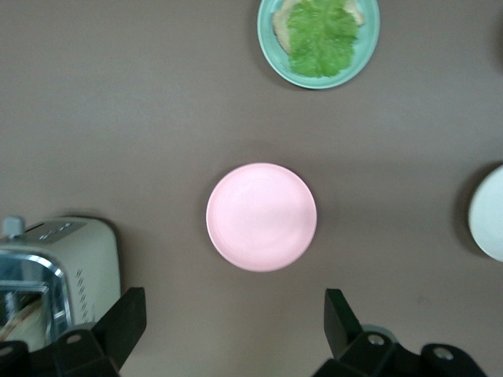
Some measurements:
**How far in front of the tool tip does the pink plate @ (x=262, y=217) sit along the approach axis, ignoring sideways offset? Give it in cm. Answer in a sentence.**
Projected onto the approach axis, the distance from the fingertips to the pink plate @ (x=262, y=217) comes to 40.9 cm.

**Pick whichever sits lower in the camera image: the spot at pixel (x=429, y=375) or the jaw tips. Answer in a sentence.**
In the camera image, the spot at pixel (x=429, y=375) appears lower than the jaw tips.

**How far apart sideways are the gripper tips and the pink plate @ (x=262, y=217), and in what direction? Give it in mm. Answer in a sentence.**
For the fingers to line up with the pink plate @ (x=262, y=217), the hand should shift 25 mm to the right.

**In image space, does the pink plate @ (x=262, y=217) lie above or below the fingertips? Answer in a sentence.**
The pink plate @ (x=262, y=217) appears above the fingertips in the photo.

